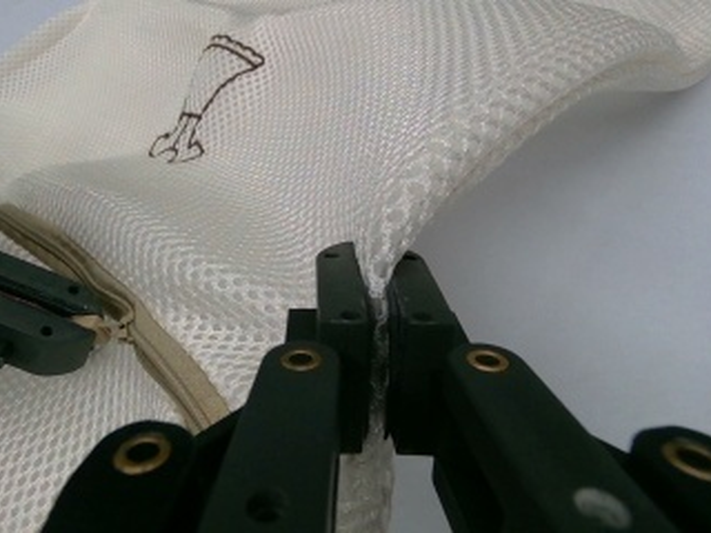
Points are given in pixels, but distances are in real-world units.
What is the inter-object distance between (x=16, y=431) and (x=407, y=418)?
0.102m

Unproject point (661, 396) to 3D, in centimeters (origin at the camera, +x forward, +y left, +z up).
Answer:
(14.9, -9.1, -3.9)

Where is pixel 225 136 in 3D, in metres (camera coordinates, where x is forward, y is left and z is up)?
(0.224, 0.062, 0.061)

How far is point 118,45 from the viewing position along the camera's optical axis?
0.285m

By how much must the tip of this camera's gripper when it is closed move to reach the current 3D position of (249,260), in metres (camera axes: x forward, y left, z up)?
(0.033, 0.034, 0.008)

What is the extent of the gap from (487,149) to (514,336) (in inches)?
2.98

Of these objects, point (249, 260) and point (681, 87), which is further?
point (681, 87)

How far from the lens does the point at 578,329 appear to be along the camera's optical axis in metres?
0.164

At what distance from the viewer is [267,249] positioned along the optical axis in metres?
0.162

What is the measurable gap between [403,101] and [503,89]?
5.8 cm

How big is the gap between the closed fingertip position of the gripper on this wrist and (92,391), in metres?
0.073

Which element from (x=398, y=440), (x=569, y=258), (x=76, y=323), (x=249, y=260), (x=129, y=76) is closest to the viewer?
(x=398, y=440)

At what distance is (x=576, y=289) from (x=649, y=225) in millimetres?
40

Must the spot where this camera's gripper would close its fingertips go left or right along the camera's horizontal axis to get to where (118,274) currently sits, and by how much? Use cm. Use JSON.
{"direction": "left", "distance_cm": 7.3}

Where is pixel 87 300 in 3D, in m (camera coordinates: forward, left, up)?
(0.125, 0.072, -0.009)

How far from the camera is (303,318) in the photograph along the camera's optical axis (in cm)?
9.1

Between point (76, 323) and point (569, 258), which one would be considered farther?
point (569, 258)

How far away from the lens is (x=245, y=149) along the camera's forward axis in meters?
0.216

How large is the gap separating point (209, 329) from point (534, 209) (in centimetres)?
13.5

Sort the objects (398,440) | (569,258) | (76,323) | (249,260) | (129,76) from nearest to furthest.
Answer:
1. (398,440)
2. (76,323)
3. (249,260)
4. (569,258)
5. (129,76)

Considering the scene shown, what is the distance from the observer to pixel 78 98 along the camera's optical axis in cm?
27.7

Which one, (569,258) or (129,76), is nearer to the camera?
(569,258)

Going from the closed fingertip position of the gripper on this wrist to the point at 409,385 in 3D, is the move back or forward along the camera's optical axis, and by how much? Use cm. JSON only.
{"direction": "back", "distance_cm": 3.4}

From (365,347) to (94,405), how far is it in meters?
0.078

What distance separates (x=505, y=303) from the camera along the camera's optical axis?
173 mm

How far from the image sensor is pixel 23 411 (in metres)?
0.119

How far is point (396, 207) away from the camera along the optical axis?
107 millimetres
